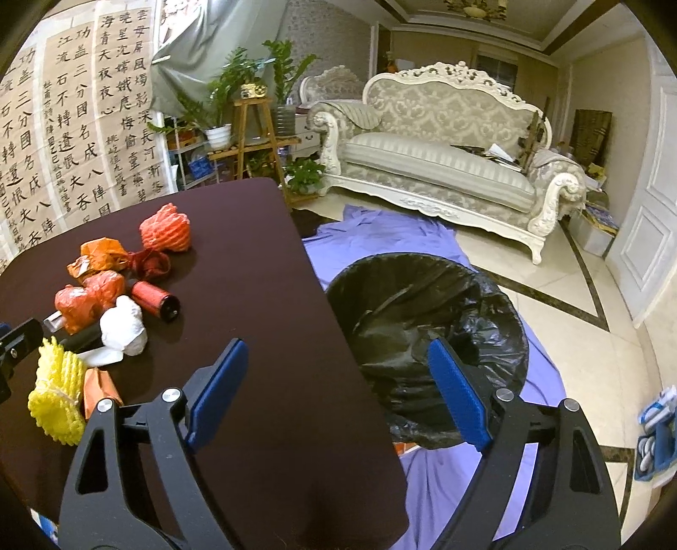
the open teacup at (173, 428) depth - not in frame
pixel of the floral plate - not visible
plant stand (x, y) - (254, 140)
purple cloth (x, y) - (381, 237)
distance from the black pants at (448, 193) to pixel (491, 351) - not in this picture
